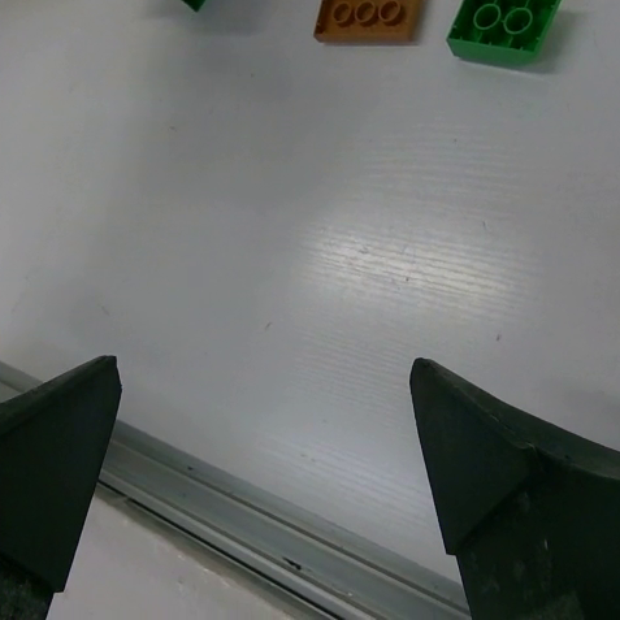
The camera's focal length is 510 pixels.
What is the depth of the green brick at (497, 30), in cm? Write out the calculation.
True span ≈ 4.7 cm
Endpoints: (451, 30), (547, 30)
Span in pixels = 547 - 451 = 96 px
Depth = focal length * true span / span in pixels = 510 * 4.7 / 96 = 25.0 cm
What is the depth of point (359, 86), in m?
0.319
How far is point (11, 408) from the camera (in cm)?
10.1
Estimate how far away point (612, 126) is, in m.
0.248
